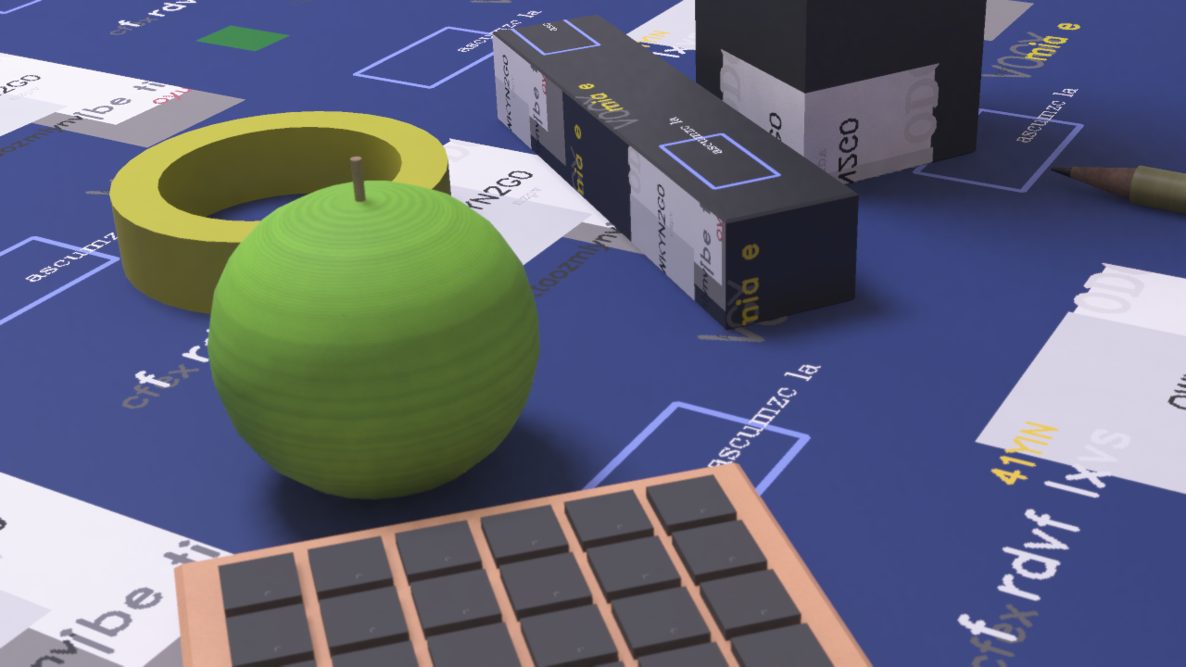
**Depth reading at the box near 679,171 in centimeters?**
Close to 50.0 centimetres.

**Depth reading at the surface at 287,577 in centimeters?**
Close to 36.0 centimetres.

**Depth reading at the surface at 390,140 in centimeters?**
Close to 55.9 centimetres.

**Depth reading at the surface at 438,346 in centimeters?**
Close to 37.7 centimetres.

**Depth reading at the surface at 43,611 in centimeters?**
Close to 38.1 centimetres.

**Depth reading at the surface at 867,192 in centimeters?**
Close to 56.7 centimetres.

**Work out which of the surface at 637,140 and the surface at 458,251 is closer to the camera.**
Should be the surface at 458,251.

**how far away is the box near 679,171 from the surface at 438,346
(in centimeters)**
Around 14.5 centimetres, point to point.

